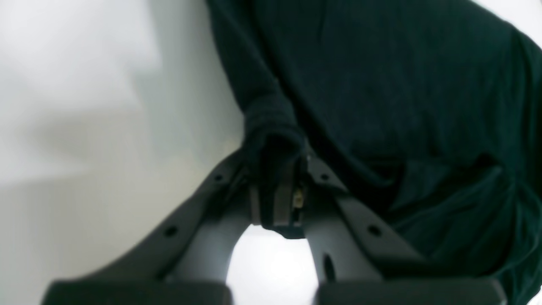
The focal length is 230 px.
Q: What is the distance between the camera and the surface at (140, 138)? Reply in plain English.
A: I'd say 10.3 cm.
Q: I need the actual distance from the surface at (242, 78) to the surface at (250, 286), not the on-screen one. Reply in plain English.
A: Around 10.8 cm, point to point.
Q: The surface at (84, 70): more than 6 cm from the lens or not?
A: yes
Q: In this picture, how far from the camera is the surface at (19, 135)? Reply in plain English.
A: Close to 8.8 cm.
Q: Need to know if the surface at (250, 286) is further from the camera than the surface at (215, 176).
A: yes
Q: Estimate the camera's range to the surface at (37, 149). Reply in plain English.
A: Close to 9.0 cm.
